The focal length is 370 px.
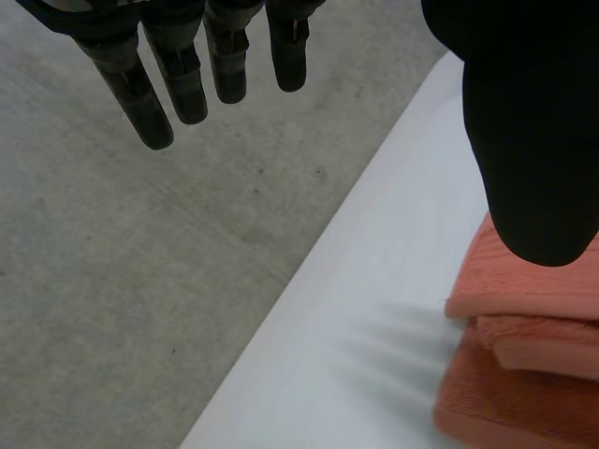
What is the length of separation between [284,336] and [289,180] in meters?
0.306

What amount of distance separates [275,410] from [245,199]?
377 millimetres

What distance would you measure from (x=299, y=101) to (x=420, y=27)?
390mm

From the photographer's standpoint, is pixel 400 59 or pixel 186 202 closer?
pixel 186 202

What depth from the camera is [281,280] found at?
688 mm

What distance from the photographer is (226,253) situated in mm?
657

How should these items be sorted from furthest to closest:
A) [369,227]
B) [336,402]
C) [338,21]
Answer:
[338,21] → [369,227] → [336,402]

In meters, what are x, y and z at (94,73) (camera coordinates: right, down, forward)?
(-0.343, -0.258, 0.608)

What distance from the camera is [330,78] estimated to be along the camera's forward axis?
0.768 metres

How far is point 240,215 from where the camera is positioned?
67.2 cm

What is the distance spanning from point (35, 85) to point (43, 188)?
0.542ft

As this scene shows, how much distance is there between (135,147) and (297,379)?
461 millimetres

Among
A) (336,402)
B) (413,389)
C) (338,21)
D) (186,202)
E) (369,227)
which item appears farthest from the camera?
(338,21)

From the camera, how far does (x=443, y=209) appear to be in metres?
0.403

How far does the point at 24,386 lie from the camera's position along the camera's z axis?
533mm

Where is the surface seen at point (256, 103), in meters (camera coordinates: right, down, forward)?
(-0.084, -0.239, 0.704)

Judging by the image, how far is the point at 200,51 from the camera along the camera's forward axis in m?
0.673

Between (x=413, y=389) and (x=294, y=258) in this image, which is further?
(x=294, y=258)

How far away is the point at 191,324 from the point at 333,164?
16.07 inches

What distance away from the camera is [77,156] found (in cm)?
58.6

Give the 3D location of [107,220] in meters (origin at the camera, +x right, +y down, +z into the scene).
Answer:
(-0.314, -0.012, 0.593)

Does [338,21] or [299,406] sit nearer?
[299,406]

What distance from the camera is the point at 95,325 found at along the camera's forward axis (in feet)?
1.880
